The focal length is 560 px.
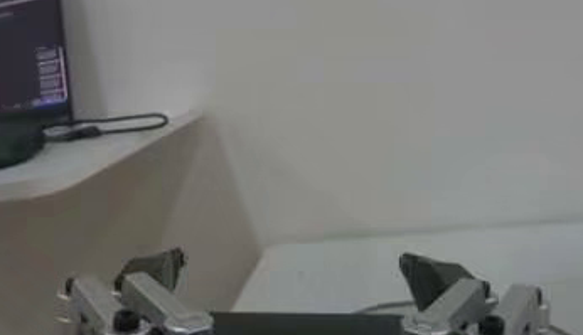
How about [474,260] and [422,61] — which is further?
[422,61]

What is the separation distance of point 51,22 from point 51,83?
0.08 metres

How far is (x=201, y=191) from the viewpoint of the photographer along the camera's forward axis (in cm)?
79.2

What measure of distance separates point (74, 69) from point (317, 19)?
35.9 cm

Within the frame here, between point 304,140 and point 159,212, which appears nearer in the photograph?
point 304,140

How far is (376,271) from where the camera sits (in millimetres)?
647

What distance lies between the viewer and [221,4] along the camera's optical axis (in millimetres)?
716

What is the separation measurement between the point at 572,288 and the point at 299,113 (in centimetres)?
37.0

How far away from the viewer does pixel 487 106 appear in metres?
0.69

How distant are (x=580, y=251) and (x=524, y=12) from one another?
0.28 meters

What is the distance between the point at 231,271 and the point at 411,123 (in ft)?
1.09

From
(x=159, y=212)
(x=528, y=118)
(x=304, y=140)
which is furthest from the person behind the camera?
(x=159, y=212)

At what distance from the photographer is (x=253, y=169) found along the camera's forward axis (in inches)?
30.21

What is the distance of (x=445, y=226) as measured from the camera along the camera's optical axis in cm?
73.1

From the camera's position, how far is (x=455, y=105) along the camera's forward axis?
692mm

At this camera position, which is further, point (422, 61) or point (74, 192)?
point (74, 192)

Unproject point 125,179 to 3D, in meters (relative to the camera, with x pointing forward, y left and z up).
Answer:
(0.811, 0.245, -0.017)

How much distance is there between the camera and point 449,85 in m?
0.69

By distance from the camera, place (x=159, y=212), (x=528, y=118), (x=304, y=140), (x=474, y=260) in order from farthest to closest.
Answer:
(x=159, y=212) → (x=304, y=140) → (x=528, y=118) → (x=474, y=260)

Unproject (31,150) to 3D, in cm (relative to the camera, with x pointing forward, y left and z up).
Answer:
(52.8, 25.2, 1.6)

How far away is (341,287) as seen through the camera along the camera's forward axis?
631mm

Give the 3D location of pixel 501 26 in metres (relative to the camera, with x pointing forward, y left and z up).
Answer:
(0.659, -0.251, 0.170)

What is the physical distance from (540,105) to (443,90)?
4.48 inches
